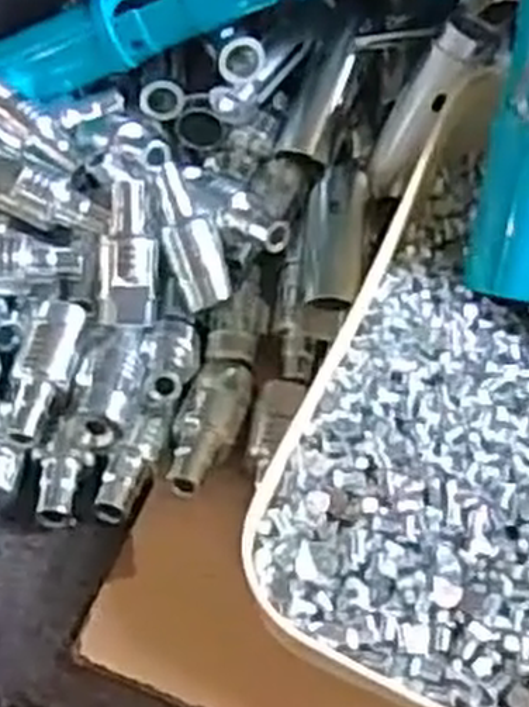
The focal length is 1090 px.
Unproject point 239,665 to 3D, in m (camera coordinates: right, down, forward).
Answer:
(-0.008, 0.095, 0.340)

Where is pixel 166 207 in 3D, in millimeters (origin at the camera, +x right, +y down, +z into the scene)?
(-35, -53, 391)

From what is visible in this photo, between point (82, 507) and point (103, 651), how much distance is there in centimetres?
4.7

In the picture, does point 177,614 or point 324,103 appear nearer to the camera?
point 177,614

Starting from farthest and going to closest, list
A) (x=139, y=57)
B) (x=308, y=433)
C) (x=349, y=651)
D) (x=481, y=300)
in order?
(x=139, y=57), (x=481, y=300), (x=308, y=433), (x=349, y=651)

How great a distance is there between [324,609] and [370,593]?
13mm

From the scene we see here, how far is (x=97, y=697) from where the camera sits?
1.112 feet

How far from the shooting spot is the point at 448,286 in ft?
1.233

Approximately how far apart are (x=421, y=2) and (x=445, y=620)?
0.265 meters

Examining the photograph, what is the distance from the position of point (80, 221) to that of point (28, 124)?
4.8cm

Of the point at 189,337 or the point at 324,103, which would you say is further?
the point at 324,103

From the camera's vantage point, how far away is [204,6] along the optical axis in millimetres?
410

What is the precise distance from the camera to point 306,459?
0.329m

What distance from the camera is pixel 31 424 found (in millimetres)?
358

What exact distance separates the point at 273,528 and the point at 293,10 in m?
0.234

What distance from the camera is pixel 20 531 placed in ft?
1.181

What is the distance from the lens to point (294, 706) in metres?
0.335

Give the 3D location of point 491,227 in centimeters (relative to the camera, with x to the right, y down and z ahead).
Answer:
(7.4, -4.2, 36.6)

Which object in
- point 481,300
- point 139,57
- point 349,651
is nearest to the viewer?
point 349,651

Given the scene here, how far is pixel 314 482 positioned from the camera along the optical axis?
326 mm

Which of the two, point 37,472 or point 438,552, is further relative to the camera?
point 37,472

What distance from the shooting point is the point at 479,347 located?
1.182 ft
